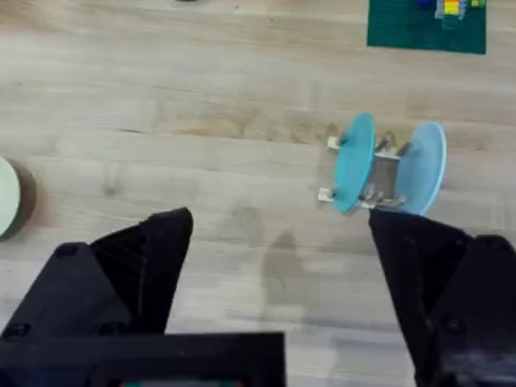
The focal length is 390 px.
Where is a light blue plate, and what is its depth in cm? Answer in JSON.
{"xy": [355, 155], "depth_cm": 43.3}
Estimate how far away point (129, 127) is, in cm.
52.7
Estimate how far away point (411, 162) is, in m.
0.464
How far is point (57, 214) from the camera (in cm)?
50.8
